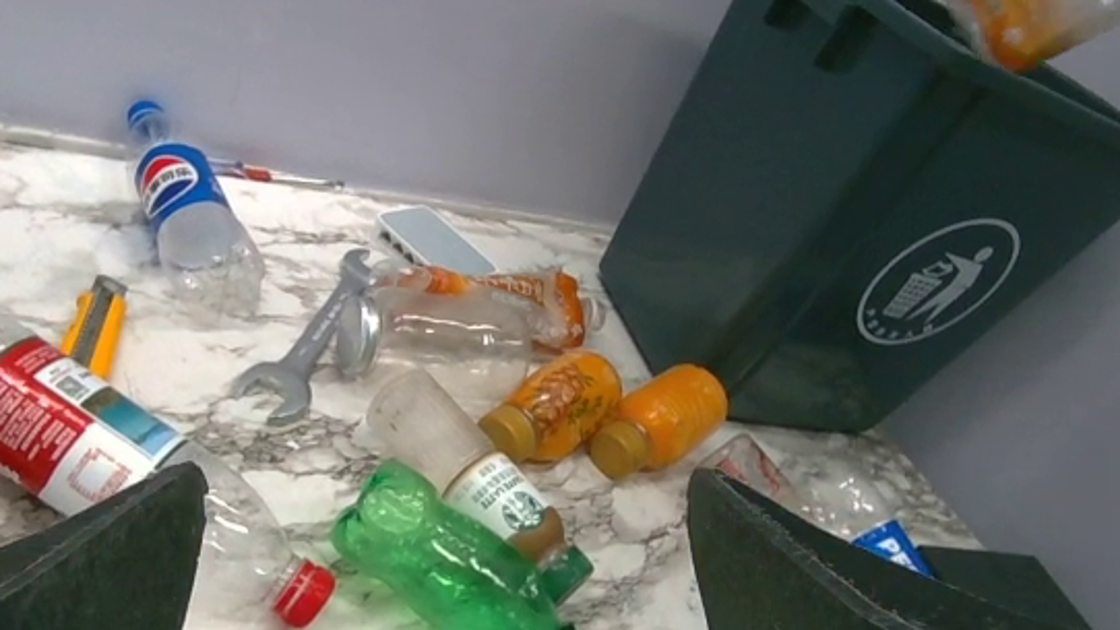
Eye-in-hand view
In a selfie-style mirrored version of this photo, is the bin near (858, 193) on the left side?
yes
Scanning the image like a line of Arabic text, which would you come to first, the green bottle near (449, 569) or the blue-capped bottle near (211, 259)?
the green bottle
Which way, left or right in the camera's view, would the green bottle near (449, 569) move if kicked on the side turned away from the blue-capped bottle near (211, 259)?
left
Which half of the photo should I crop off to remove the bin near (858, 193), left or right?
right
